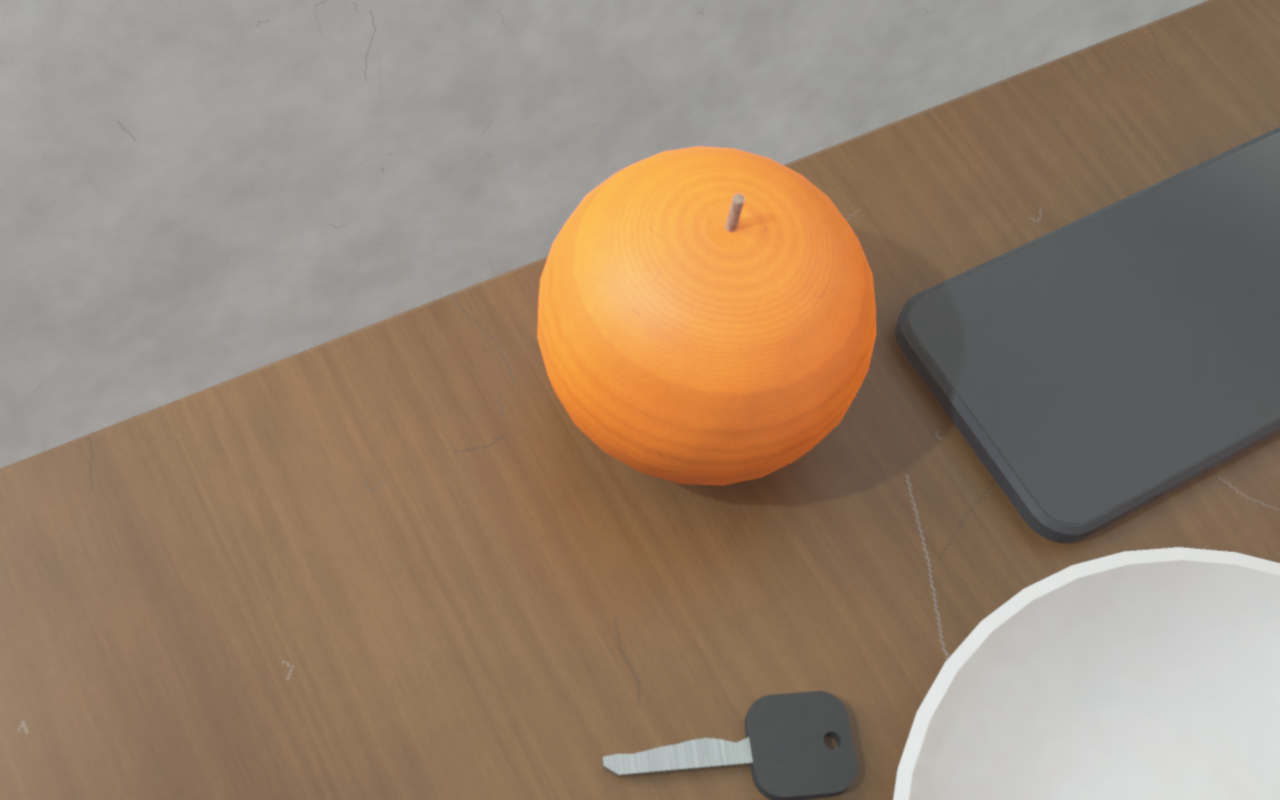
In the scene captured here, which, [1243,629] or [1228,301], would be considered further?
[1228,301]

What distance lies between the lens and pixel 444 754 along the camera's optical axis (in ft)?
1.125

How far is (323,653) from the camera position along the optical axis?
35.1cm

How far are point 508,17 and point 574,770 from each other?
445 mm

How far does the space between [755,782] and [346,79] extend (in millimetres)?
437

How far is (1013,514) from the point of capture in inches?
15.21

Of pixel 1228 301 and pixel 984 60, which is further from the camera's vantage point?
pixel 984 60

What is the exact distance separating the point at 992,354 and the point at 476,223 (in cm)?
48.0

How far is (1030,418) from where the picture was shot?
39.0cm

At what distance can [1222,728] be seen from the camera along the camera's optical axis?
1.179 feet

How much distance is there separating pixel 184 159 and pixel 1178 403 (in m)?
0.446

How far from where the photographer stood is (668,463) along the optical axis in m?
0.345

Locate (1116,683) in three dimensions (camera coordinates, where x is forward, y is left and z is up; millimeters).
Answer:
(357, -107, -63)

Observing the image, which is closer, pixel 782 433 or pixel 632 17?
pixel 782 433

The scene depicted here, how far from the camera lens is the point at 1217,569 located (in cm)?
35.2

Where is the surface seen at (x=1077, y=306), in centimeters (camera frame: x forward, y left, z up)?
(40.8, -11.2, 2.4)

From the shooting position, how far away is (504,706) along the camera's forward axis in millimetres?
349
